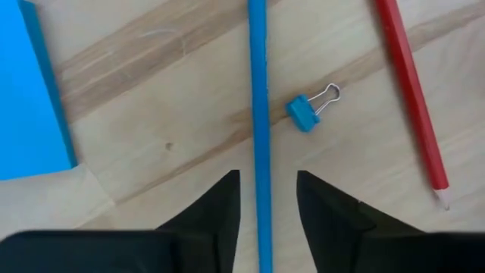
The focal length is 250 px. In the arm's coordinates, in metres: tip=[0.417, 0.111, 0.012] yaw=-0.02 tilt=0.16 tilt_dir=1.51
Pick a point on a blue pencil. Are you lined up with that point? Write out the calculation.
Blue pencil: at (259, 114)
Going straight down, the gripper lands at: (265, 172)
Gap right in the picture ≈ -0.004 m
Gap up in the picture ≈ 0.028 m
Picture right, in the arm's axes = (cos(yaw), sin(yaw)) = (cos(-0.02), sin(-0.02)) = (1.000, -0.020)
Picture up, in the arm's axes = (-sin(yaw), cos(yaw)) = (0.020, 1.000)
Move = gap right × picture right + gap up × picture up = -0.004 × (1.000, -0.020) + 0.028 × (0.020, 1.000) = (-0.003, 0.028) m
Goal = tip + move = (0.417, 0.111) + (-0.003, 0.028) = (0.414, 0.139) m
Length of the move = √((-0.003)² + 0.028²) = 0.028 m
Lined up (within 0.02 m)? 0.028 ≥ 0.02, so no
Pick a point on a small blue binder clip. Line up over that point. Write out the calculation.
Small blue binder clip: at (307, 111)
Going straight down, the gripper lands at: (265, 172)
Gap right in the picture ≈ 0.017 m
Gap up in the picture ≈ 0.029 m
Picture right, in the arm's axes = (cos(yaw), sin(yaw)) = (cos(-0.02), sin(-0.02)) = (1.000, -0.020)
Picture up, in the arm's axes = (-sin(yaw), cos(yaw)) = (0.020, 1.000)
Move = gap right × picture right + gap up × picture up = 0.017 × (1.000, -0.020) + 0.029 × (0.020, 1.000) = (0.018, 0.029) m
Goal = tip + move = (0.417, 0.111) + (0.018, 0.029) = (0.435, 0.140) m
Length of the move = √(0.018² + 0.029²) = 0.034 m
Already lined up (within 0.02 m)? 0.034 ≥ 0.02, so no
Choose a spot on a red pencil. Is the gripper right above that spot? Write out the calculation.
Red pencil: at (409, 99)
Going straight down, the gripper lands at: (265, 172)
Gap right in the picture ≈ 0.065 m
Gap up in the picture ≈ 0.035 m
Picture right, in the arm's axes = (cos(yaw), sin(yaw)) = (cos(-0.02), sin(-0.02)) = (1.000, -0.020)
Picture up, in the arm's axes = (-sin(yaw), cos(yaw)) = (0.020, 1.000)
Move = gap right × picture right + gap up × picture up = 0.065 × (1.000, -0.020) + 0.035 × (0.020, 1.000) = (0.066, 0.034) m
Goal = tip + move = (0.417, 0.111) + (0.066, 0.034) = (0.483, 0.145) m
Length of the move = √(0.066² + 0.034²) = 0.074 m
Lined up (within 0.02 m)? 0.074 ≥ 0.02, so no
